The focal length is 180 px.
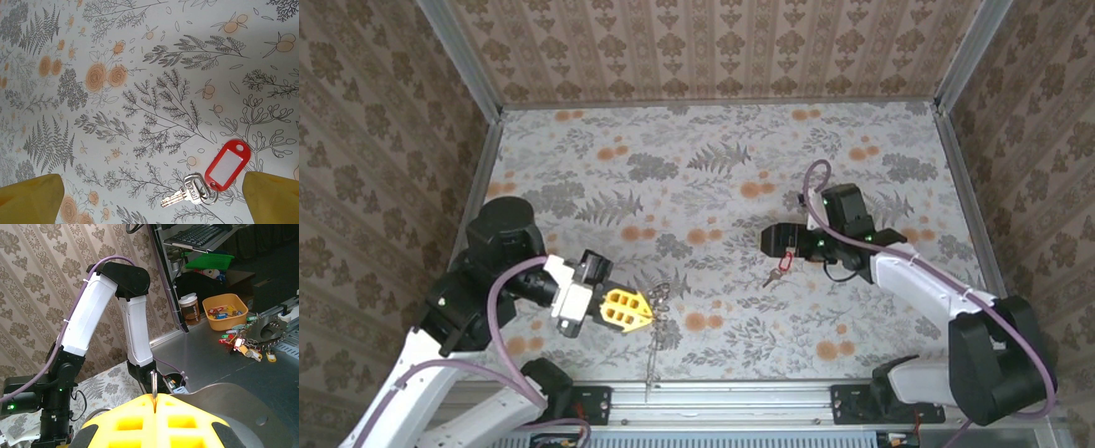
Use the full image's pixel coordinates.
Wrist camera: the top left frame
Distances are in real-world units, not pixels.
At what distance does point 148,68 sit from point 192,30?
0.205 ft

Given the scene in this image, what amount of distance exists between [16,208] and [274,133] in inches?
6.47

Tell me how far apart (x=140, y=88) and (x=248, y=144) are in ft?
0.41

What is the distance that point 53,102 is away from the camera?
0.31 m

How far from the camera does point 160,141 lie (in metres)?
0.19

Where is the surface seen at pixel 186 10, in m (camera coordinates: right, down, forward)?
(0.038, -0.108, 0.193)

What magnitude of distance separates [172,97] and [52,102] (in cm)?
22.5

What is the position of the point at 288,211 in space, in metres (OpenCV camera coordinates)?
(0.049, 0.036, 0.064)

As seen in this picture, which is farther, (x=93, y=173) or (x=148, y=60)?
(x=93, y=173)

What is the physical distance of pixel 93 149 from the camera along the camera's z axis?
0.805 feet

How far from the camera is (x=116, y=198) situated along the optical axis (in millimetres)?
216

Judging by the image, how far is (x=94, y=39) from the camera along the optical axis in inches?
10.56

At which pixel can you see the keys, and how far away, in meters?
(196,192), 0.166 meters

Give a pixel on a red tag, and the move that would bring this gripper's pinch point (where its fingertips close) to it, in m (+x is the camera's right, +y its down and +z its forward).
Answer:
(228, 164), offset (0.065, 0.009, 0.062)

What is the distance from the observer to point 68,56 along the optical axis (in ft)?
0.98

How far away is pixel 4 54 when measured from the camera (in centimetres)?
44.5

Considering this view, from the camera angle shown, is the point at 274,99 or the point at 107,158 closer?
the point at 274,99

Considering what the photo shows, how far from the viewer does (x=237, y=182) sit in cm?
15.1

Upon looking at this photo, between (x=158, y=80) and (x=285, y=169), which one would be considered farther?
(x=158, y=80)
